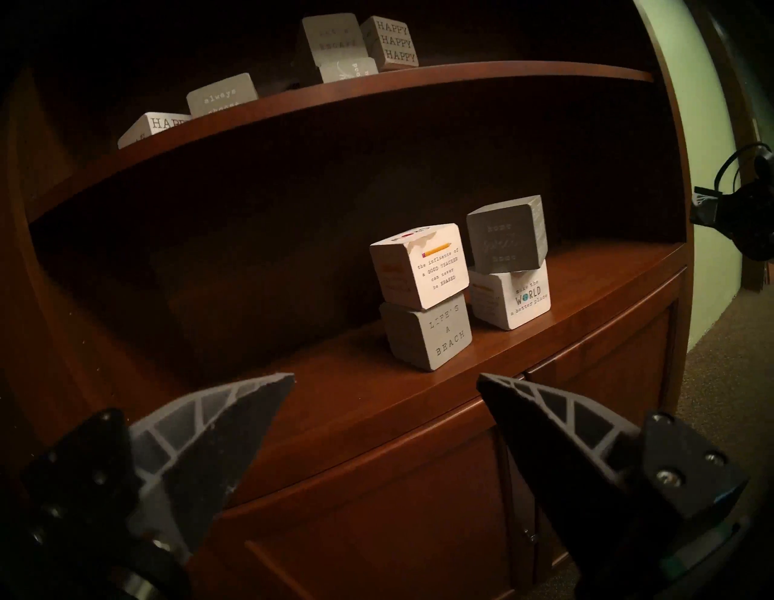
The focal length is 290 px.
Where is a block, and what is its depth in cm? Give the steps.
Position in the image: (420, 265)
Edges: (379, 281), (464, 255)
Apparent span = √((464 - 379)² + (281 - 255)²) = 89 px
Real span ≈ 10.1 cm
Depth = focal length × real span / apparent span = 290 × 10.1 / 89 = 32.9 cm
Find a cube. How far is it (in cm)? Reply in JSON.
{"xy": [425, 338], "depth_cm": 32.0}
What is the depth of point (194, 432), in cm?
6.9
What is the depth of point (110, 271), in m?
0.326
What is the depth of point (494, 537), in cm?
40.9
